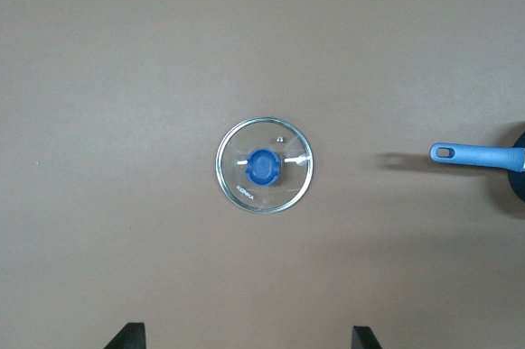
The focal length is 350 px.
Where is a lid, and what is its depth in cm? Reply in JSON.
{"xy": [264, 166], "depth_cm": 57.7}
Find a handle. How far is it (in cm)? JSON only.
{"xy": [480, 156], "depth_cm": 52.6}
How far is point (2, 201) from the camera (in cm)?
65.4
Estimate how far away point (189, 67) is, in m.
0.607
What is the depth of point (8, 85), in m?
0.618
